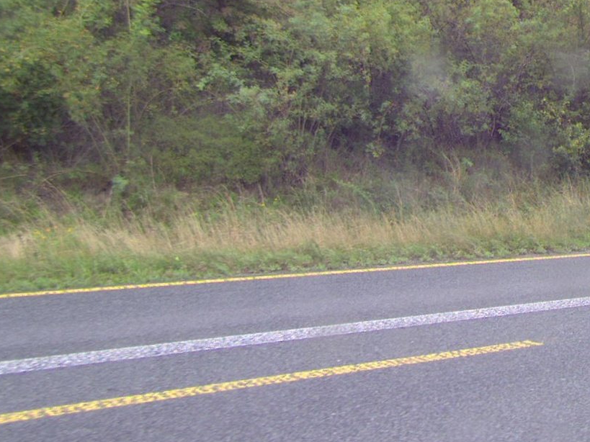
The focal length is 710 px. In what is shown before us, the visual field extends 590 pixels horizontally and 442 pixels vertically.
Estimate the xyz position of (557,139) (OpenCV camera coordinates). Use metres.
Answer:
(5.75, -1.70, 14.83)

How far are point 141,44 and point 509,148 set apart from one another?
7791 mm

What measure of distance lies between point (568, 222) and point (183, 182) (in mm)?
6578

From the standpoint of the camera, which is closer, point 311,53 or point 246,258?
point 246,258

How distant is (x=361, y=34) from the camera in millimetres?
13734

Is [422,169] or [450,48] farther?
[450,48]

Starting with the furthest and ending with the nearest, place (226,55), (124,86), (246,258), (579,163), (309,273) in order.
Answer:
(579,163)
(226,55)
(124,86)
(246,258)
(309,273)

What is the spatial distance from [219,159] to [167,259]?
12.3 ft

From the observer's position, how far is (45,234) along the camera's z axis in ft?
31.4

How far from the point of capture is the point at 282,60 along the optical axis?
1433cm

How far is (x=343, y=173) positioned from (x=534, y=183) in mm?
4277

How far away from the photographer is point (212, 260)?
9182mm

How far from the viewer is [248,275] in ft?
27.9

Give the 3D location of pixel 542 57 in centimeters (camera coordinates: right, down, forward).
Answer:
(541, -346, 1478)

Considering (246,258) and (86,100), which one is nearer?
(246,258)

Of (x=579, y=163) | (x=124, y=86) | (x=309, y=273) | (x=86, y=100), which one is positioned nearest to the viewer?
(x=309, y=273)

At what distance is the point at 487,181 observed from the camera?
14.2 metres

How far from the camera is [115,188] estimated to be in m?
12.0

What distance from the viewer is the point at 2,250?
905 cm

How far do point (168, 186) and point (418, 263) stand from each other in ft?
15.8

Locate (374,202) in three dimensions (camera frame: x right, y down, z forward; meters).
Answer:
(1.46, -0.31, 13.12)

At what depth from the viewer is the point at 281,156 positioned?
12939 millimetres

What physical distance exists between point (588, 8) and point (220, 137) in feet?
29.0
